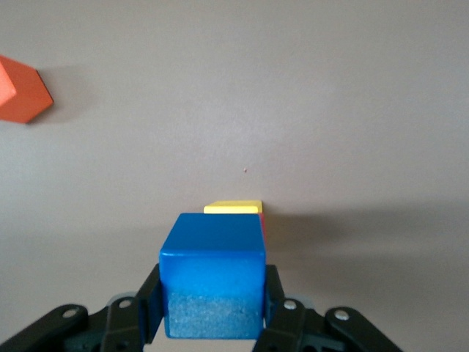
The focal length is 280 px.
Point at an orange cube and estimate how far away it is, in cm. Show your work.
Position in the image: (22, 92)
Endpoints: (26, 65), (26, 122)
Size in the image = 122 - 65 = 57 px
Physical size ≈ 6.5 cm
Distance from the camera = focal length * physical size / size in the image = 280 * 6.5 / 57 = 31.9 cm
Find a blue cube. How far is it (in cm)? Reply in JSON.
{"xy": [212, 271], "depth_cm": 13.6}
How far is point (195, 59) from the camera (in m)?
0.306
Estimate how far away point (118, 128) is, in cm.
32.5
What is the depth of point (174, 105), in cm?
31.2
